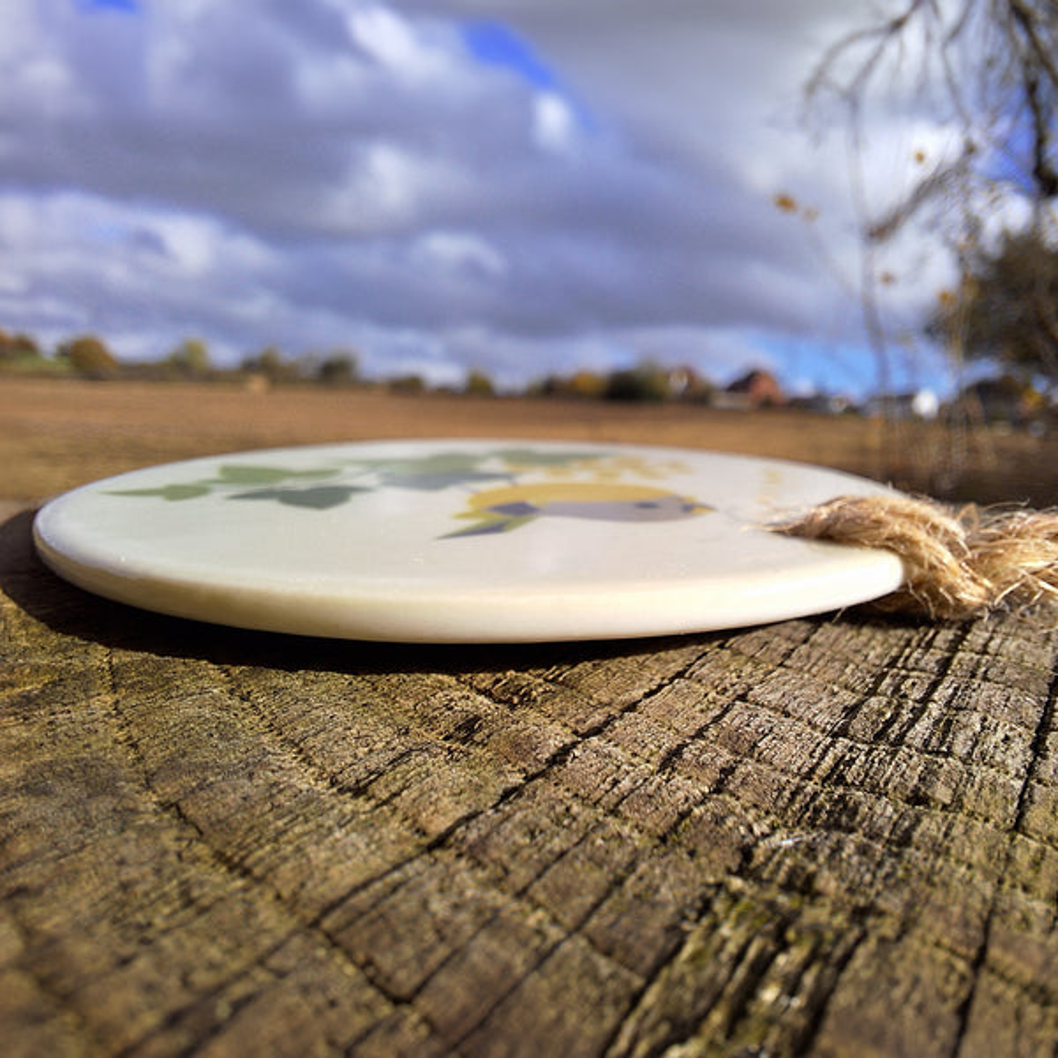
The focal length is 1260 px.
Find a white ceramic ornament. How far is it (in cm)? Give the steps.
Location: (464, 540)
Edges: (34, 533), (901, 568)
Size in pixels = √((901 − 34)² + (568 − 533)²) = 868 px
Physical size ≈ 7.0 cm
Distance from the camera = focal length × physical size / size in pixels = 1260 × 7.0 / 868 = 10.2 cm
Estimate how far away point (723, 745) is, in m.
0.084
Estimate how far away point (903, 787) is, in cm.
8.0
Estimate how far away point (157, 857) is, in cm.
7.4
